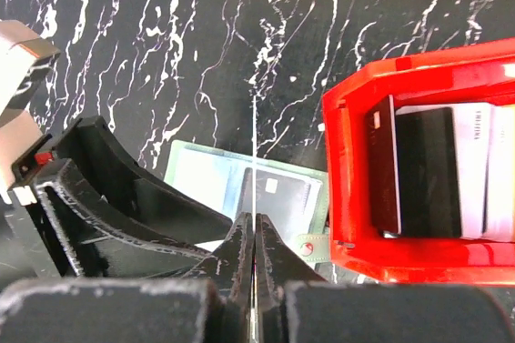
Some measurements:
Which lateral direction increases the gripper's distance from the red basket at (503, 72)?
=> left
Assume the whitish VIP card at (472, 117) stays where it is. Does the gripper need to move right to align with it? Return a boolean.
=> true
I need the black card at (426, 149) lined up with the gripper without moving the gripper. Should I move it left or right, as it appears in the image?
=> left
